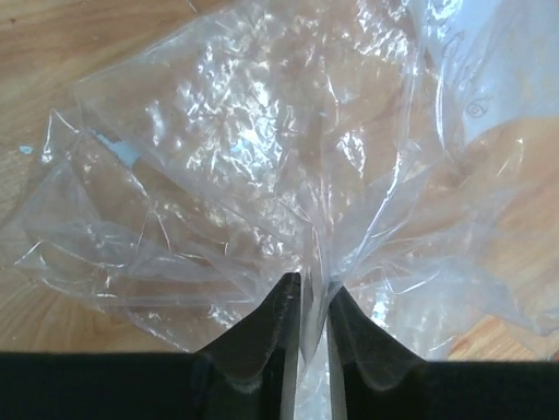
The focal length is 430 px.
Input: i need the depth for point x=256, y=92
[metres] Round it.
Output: 0.17m
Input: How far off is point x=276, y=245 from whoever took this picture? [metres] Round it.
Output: 0.18m
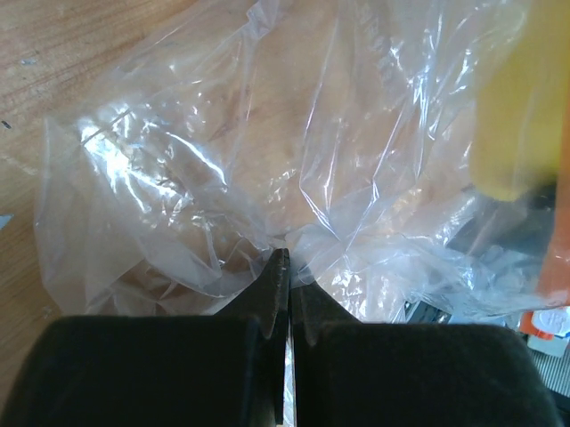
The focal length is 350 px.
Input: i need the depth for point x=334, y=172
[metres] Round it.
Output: 0.16m
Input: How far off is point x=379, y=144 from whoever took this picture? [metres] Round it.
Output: 0.17m
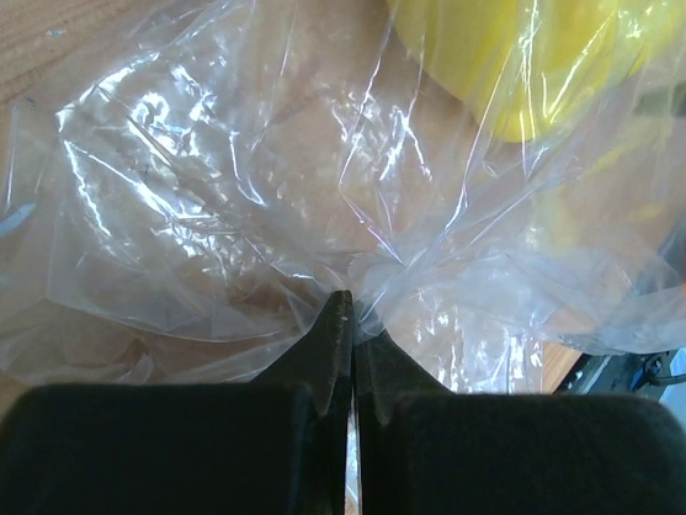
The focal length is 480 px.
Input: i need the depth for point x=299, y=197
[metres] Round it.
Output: 0.13m
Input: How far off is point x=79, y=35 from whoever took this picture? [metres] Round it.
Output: 0.10m
